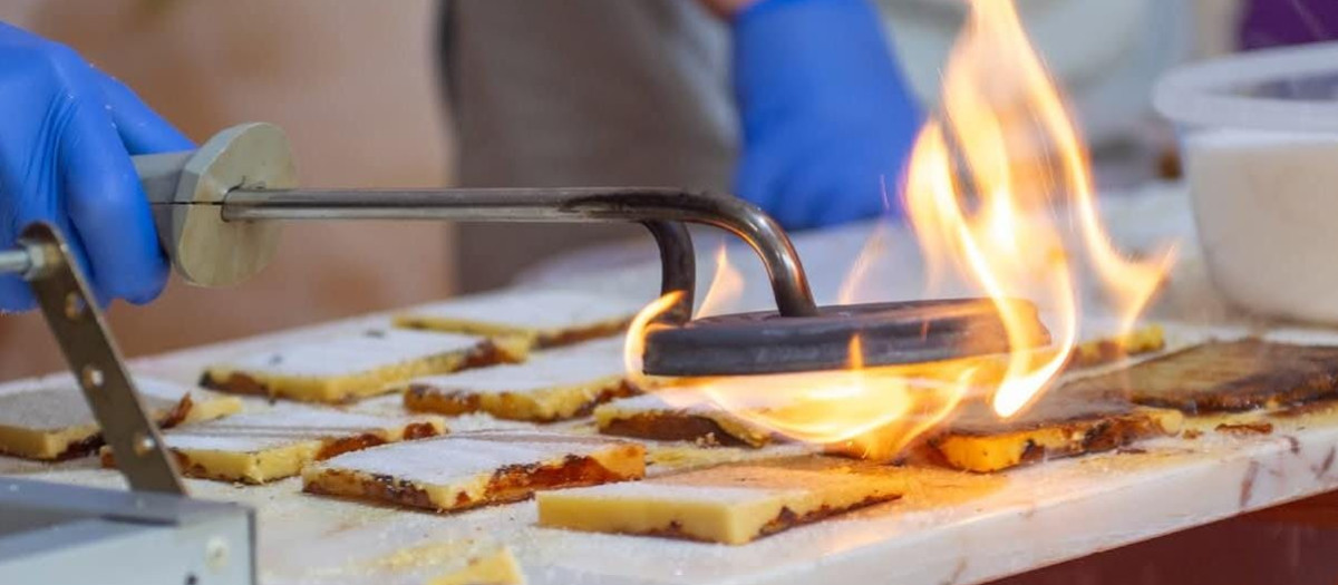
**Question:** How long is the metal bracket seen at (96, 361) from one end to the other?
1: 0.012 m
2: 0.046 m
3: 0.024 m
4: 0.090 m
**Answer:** 4

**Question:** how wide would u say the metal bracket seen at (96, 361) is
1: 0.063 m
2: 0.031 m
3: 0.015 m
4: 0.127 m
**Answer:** 3

